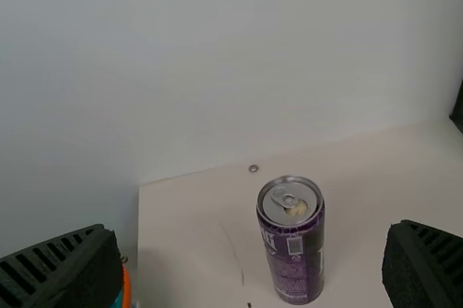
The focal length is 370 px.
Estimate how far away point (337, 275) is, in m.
0.417
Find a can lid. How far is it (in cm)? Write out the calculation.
Pixel: (289, 203)
Opposite edges: (262, 203), (317, 203)
Size in pixels = 317 − 262 = 55 px
Real size ≈ 4.5 cm
Depth = focal length × real size / size in pixels = 370 × 4.5 / 55 = 30.3 cm
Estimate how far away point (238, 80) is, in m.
0.439
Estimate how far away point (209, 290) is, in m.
0.419
